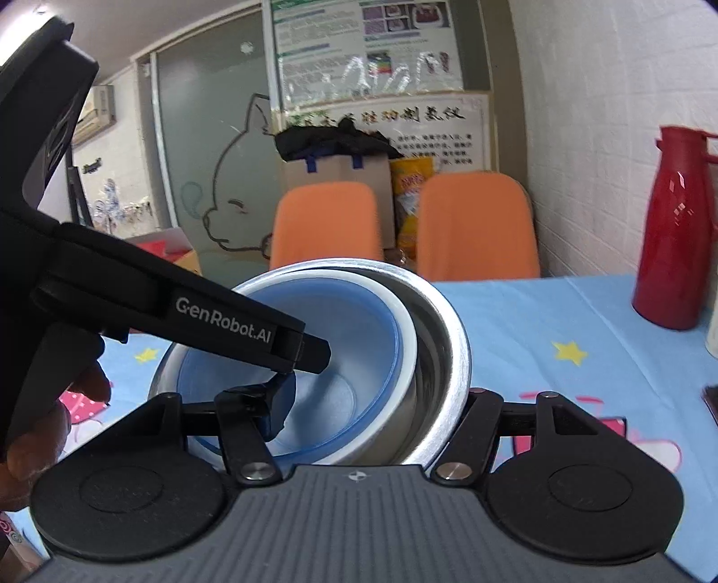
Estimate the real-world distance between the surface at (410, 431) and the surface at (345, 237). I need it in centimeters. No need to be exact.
91

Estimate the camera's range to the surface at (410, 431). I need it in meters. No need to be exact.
0.10

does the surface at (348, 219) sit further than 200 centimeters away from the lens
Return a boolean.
False

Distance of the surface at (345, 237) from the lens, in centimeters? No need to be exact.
98

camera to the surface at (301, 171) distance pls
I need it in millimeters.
1232

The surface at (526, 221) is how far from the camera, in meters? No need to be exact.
0.91

